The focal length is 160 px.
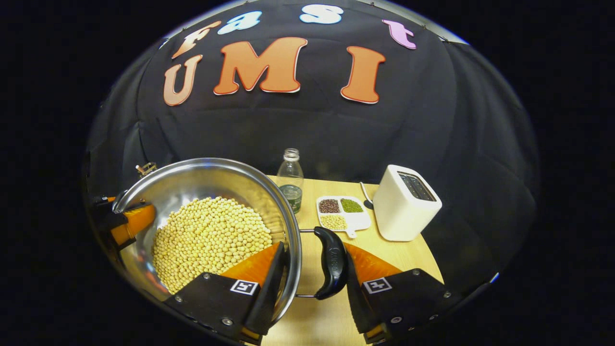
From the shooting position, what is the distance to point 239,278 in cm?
7.9

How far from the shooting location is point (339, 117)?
0.46 metres

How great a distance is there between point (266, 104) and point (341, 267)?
515 millimetres

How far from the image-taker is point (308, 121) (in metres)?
0.47

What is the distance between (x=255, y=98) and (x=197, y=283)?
53.6 cm

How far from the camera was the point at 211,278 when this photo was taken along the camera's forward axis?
66mm

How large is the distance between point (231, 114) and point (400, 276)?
59.4 centimetres

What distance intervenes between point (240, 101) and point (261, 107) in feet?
0.26

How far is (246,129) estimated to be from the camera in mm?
482

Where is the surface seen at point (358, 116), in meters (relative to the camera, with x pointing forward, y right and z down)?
(0.455, 0.180, -0.268)

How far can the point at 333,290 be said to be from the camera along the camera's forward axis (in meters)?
0.09

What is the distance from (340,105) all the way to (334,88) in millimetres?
68

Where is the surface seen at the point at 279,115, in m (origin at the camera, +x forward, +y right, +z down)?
(0.453, -0.076, -0.261)

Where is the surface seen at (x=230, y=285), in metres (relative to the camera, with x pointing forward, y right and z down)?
(0.064, -0.040, 0.061)

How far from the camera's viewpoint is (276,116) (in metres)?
0.45

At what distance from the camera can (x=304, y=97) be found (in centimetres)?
41.9

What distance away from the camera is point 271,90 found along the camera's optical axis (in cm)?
40.1
